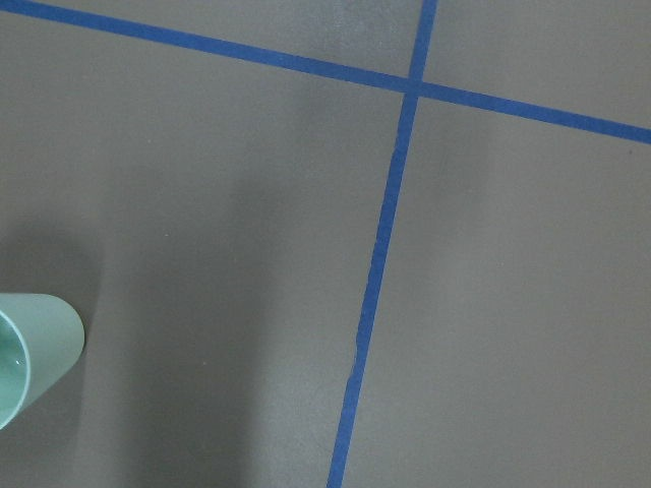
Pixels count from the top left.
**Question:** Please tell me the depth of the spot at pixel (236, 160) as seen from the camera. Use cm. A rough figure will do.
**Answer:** Somewhere near 32 centimetres.

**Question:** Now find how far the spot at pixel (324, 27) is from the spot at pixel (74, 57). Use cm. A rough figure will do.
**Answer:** About 17 centimetres, straight-line.

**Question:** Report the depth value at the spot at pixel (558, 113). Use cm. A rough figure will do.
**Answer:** Looks like 33 centimetres.

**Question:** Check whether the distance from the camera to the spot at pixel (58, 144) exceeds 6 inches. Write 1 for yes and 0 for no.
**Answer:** 1

